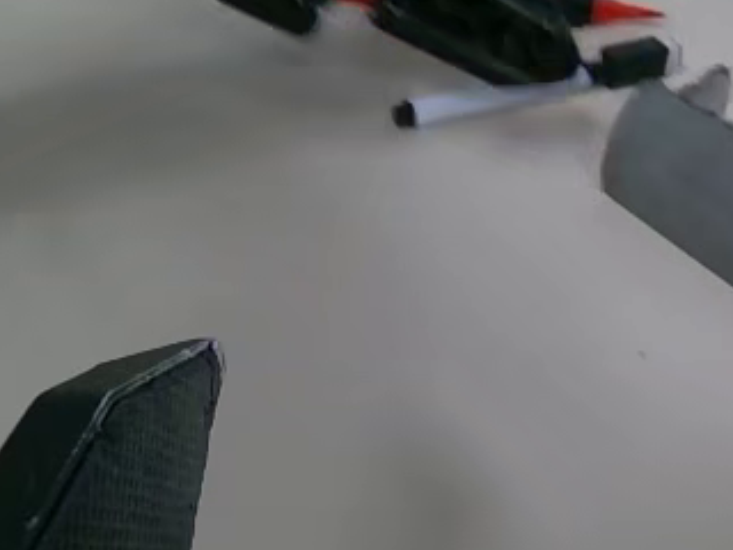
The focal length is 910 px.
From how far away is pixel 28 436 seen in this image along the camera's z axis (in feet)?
0.24

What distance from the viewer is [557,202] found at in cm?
26.3

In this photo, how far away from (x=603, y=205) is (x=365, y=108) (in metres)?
0.08

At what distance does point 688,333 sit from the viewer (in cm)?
22.5

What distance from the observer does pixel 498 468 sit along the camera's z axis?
0.19 metres

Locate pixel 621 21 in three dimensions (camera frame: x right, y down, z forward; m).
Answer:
(0.097, -0.096, 0.339)

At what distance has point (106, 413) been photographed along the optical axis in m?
0.07

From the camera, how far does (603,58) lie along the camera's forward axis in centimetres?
30.2

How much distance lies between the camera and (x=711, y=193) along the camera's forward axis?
23.8 cm

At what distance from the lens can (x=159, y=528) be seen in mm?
83

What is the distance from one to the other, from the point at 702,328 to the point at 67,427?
0.19 m

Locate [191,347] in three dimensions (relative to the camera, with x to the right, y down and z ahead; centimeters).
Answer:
(-1.8, 0.8, 9.7)

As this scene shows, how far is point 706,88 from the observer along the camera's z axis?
10.58 inches

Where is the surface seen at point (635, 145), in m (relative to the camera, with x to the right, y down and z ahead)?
(0.076, -0.036, 0.251)
